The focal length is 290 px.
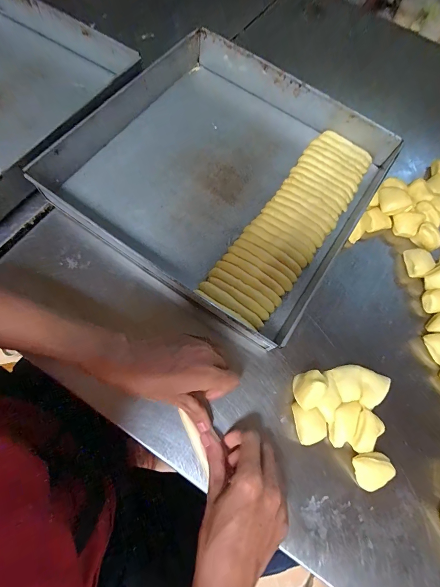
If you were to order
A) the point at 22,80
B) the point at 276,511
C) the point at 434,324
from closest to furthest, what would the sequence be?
the point at 276,511 < the point at 434,324 < the point at 22,80

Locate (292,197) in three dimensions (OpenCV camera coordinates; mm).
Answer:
(116, -153, 459)

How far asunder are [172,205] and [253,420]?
335 mm

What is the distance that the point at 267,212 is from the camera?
1.470 feet

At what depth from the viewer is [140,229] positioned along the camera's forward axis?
43.2 centimetres

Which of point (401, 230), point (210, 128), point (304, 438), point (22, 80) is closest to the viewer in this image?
point (304, 438)

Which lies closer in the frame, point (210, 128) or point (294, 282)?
point (294, 282)

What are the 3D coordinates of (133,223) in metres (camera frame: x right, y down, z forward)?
(-0.131, -0.106, 0.433)

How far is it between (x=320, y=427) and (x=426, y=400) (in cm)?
17.3

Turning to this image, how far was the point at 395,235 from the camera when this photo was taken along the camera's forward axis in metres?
0.468

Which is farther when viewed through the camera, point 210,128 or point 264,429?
point 210,128

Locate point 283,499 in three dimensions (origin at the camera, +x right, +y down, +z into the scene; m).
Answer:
(0.064, 0.208, 0.289)

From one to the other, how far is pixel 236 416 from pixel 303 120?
527 mm

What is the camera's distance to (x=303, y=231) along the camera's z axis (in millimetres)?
443

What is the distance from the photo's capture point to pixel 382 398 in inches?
14.46

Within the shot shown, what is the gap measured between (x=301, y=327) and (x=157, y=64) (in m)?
0.481

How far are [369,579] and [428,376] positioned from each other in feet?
0.851

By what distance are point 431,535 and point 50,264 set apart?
0.600 metres

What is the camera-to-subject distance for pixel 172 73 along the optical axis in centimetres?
51.2

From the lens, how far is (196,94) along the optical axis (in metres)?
0.520

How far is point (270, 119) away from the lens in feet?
1.761

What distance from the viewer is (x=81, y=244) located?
412 mm
